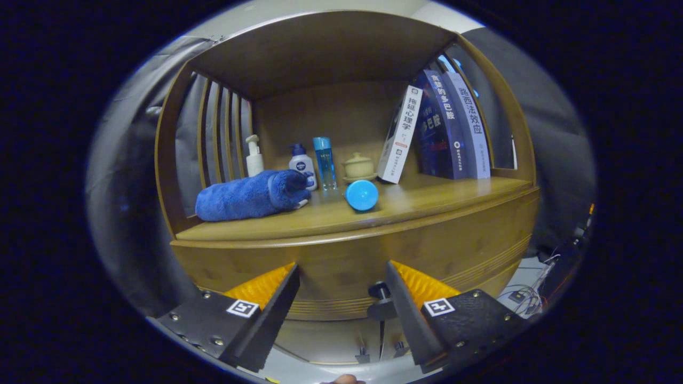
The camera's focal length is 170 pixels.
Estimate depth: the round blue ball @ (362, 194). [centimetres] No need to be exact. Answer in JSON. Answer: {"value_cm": 16}
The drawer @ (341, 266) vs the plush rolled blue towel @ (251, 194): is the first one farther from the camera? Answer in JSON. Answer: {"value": false}
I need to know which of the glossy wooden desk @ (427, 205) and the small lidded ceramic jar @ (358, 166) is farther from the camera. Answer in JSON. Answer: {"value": "small lidded ceramic jar"}
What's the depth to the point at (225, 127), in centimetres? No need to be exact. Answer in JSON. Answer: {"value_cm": 31}
